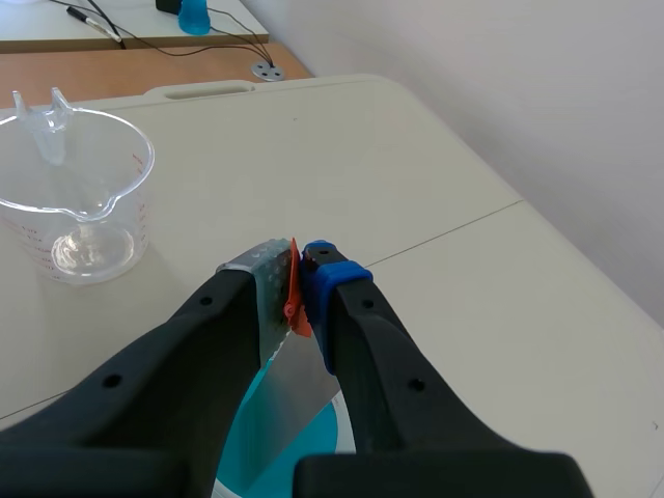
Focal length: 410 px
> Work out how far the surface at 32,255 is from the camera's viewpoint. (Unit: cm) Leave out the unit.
24.9
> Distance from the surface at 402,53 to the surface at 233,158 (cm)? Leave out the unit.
47.3
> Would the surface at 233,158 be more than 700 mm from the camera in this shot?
no
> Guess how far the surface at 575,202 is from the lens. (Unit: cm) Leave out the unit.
56.2
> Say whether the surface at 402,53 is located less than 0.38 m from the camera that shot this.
no
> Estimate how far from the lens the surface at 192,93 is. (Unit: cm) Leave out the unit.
44.7
